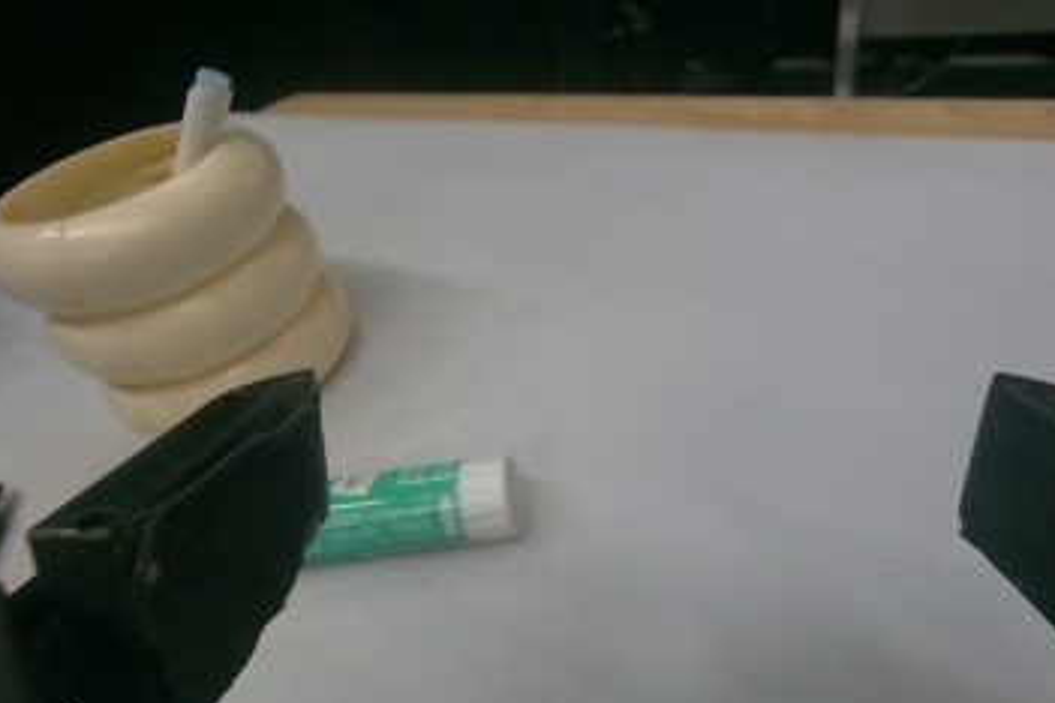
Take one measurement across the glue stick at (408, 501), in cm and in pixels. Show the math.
Physical span ≈ 2.4 cm
Edge pixels: (404, 470), (415, 550)
Span in the image = √((415 - 404)² + (550 - 470)²) = 81 px
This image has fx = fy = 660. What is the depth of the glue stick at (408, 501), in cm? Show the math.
Depth = focal length × physical span / span in the image = 660 × 2.4 / 81 = 19.6 cm
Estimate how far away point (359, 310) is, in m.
0.317
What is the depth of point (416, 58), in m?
1.420
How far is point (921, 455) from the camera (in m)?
0.198
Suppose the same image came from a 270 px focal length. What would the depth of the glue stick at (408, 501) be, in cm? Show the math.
Depth = focal length × physical span / span in the image = 270 × 2.4 / 81 = 8.0 cm
